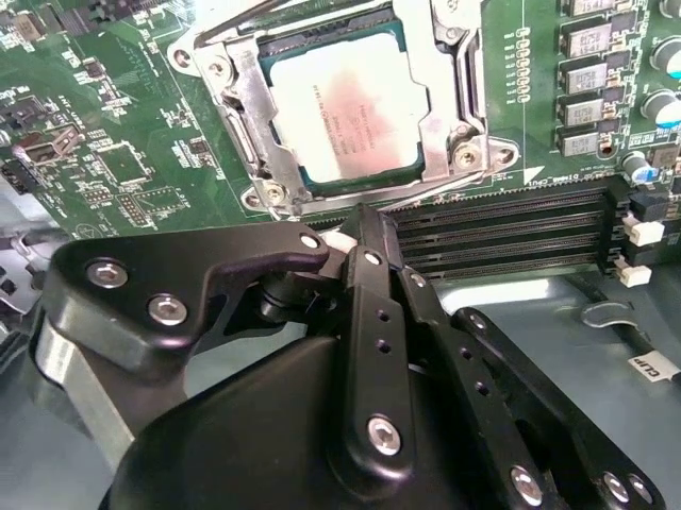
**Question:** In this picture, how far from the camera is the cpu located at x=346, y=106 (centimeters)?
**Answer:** 13.1cm

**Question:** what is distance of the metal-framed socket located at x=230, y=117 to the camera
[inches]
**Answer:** 5.5in

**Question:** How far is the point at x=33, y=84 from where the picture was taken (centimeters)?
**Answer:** 14.6cm

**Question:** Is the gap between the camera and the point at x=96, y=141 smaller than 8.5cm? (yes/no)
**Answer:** no

